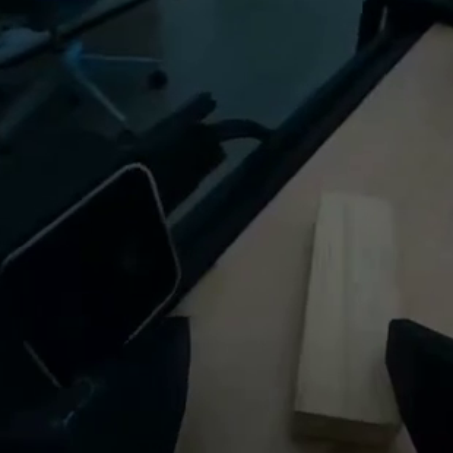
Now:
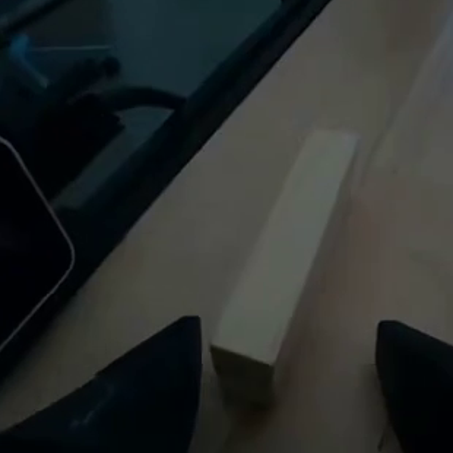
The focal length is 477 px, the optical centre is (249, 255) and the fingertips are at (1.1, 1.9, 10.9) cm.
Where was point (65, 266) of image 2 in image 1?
[169, 288]
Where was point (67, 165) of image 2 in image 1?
[179, 190]
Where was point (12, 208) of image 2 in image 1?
[141, 231]
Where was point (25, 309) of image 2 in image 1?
[133, 325]
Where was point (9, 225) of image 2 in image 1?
[135, 247]
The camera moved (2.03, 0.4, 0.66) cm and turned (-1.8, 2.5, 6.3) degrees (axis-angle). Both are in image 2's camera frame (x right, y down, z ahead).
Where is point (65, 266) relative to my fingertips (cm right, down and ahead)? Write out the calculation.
Match in image 1: (169, 288)
Lens distortion: small
Without the rotation = (169, 288) rotated by (1.8, -2.5, -6.3) degrees = (151, 283)
Parallax in x = 151 − 65 = 86 px
Pixels from centre = 151 − 249 = -98 px
Depth = (focal length × move right − pixels from centre × move ahead) / parallax = (477 × 2.03 − (-98) × 0.66) / 86 = (968.31 − (-64.68)) / 86 = 1032.99 / 86 = 12.0 cm
Right of the camera = (x − centre x) × depth / focal length = (65 − 249) × 12.0 / 477 = -4.6 cm
Down from the camera = (y − centre y) × depth / focal length = (266 − 255) × 12.0 / 477 = 0.3 cm
From the fingertips = (right, down, depth) − fingertips = (-4.6, 0.3, 12.0) − (1.1, 1.9, 10.9) = (-5.7, -1.6, 1.1) cm
If I closed now, would that point be between the fingertips? no
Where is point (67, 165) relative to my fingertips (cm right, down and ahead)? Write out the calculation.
Match in image 1: (179, 190)
Lens distortion: small
Without the rotation = (179, 190) rotated by (1.8, -2.5, -6.3) degrees = (150, 183)
Parallax in x = 150 − 67 = 83 px
Pixels from centre = 150 − 249 = -99 px
Depth = (focal length × move right − pixels from centre × move ahead) / parallax = (477 × 2.03 − (-99) × 0.66) / 83 = (968.31 − (-65.34)) / 83 = 1033.65 / 83 = 12.5 cm
Right of the camera = (x − centre x) × depth / focal length = (67 − 249) × 12.5 / 477 = -4.8 cm
Down from the camera = (y − centre y) × depth / focal length = (165 − 255) × 12.5 / 477 = -2.4 cm
From the fingertips = (right, down, depth) − fingertips = (-4.8, -2.4, 12.5) − (1.1, 1.9, 10.9) = (-5.9, -4.3, 1.6) cm
If I closed now, would that point be between the fingertips? no
